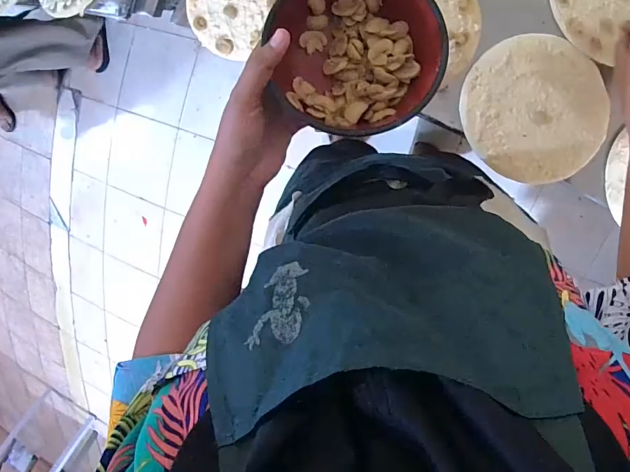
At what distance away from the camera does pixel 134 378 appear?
31.9 cm

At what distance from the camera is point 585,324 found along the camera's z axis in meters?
0.204

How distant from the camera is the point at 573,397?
157 mm

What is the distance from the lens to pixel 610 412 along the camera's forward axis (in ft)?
0.481

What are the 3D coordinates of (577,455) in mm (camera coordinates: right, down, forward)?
(99, 90, 132)

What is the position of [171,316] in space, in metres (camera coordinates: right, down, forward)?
(-0.124, 0.064, 0.345)

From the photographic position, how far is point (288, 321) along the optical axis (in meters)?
0.217

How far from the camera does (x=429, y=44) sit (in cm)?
32.3

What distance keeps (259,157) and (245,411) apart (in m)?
0.203

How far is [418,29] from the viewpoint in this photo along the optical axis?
33.7 cm

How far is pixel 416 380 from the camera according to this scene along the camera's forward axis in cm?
16.3

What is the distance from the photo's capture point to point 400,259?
0.241 metres

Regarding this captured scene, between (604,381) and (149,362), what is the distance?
32.3 cm

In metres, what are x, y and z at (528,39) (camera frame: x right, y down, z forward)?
(0.252, -0.257, 0.457)
